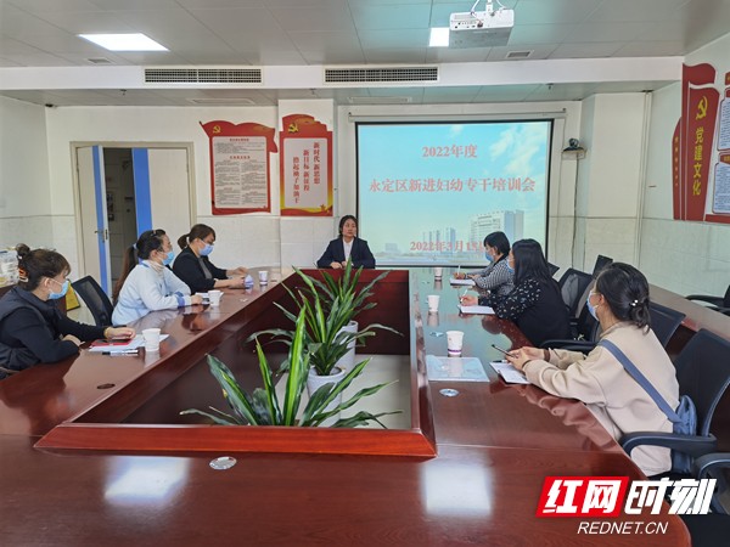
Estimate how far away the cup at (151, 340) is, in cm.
247.6
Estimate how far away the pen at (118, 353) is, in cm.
237.2
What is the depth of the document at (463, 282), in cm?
440.4
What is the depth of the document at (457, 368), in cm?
216.7
